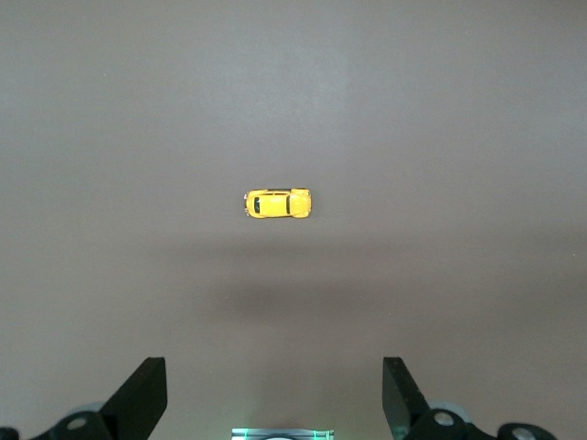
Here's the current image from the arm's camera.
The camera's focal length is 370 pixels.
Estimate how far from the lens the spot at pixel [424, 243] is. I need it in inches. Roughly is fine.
25 inches
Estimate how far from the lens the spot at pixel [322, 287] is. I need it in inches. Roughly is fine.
25 inches
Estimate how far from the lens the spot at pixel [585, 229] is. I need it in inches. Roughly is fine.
25 inches
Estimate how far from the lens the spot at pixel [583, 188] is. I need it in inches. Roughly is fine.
24 inches
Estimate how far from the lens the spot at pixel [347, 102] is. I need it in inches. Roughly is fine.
23 inches
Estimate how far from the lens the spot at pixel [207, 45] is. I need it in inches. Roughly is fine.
22 inches
